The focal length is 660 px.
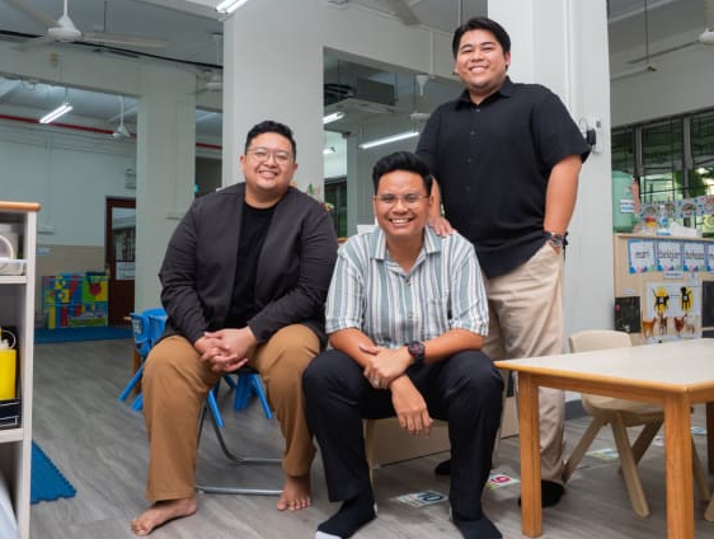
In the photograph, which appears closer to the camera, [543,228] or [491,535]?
[491,535]

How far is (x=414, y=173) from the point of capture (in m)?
2.00

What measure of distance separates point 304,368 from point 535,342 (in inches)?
30.9

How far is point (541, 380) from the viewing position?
179 centimetres

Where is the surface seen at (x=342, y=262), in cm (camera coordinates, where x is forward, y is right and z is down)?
(207, -5, -2)

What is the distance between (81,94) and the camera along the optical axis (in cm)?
981

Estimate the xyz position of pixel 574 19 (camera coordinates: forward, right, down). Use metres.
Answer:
(3.43, 1.14, -1.30)

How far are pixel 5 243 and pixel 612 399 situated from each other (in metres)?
1.84

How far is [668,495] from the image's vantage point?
1.49m

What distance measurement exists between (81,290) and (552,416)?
31.9 ft

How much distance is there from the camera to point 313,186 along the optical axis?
5.65 m

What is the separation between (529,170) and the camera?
2240mm

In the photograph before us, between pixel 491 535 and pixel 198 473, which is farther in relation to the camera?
pixel 198 473

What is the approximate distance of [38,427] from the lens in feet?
10.9

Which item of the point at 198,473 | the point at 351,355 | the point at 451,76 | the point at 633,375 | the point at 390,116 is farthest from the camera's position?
the point at 390,116

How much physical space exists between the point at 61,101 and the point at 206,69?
363 centimetres

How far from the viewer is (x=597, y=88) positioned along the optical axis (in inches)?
140

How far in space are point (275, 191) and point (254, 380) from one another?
1.84m

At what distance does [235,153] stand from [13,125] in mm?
7073

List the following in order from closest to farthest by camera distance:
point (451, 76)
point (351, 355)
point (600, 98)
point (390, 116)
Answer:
1. point (351, 355)
2. point (600, 98)
3. point (451, 76)
4. point (390, 116)

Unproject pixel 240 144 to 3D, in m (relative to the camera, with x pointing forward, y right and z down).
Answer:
(5.34, -0.94, -1.01)

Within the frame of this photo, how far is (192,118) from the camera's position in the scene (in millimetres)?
8312
